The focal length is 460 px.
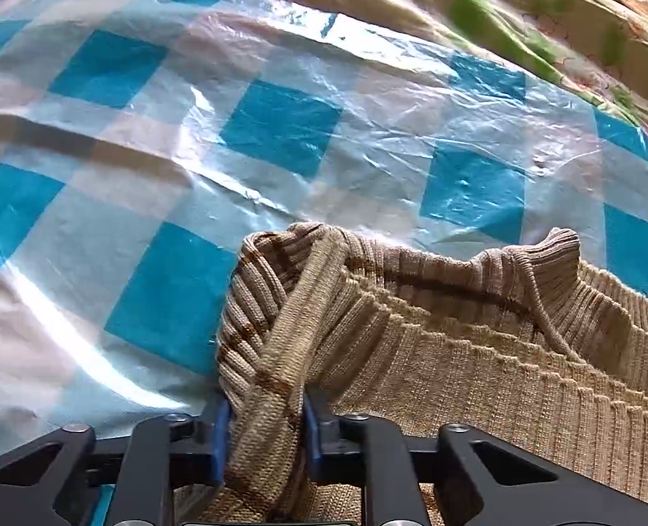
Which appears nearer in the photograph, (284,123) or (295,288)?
(295,288)

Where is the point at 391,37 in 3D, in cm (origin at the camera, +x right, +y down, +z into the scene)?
(5.0, -15.6, 28.8)

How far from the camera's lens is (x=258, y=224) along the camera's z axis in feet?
0.650

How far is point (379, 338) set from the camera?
0.541 feet

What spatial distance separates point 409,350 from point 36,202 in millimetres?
177

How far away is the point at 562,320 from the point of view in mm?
187

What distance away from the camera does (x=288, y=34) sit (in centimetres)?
26.9

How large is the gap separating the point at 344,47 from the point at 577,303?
204 millimetres

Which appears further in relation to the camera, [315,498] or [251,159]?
[251,159]

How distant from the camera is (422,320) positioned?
17.8 centimetres

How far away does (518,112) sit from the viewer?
0.265 metres

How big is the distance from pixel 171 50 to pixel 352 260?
6.87 inches

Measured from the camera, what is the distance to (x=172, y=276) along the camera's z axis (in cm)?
17.7

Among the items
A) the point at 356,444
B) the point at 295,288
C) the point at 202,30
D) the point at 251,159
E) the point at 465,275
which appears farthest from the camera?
the point at 202,30

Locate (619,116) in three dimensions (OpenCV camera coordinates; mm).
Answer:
(229, -113, 286)

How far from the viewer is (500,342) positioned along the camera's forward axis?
0.175 m

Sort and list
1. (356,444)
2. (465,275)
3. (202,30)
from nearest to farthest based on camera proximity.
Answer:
(356,444) → (465,275) → (202,30)

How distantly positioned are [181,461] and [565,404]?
6.05 inches

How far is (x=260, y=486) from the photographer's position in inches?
4.50

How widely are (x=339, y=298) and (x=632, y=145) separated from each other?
256mm

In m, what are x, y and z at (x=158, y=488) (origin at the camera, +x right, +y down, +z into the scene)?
(-0.025, 0.035, 0.062)

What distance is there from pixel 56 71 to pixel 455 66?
25.5 cm

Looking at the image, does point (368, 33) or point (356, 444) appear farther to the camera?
point (368, 33)
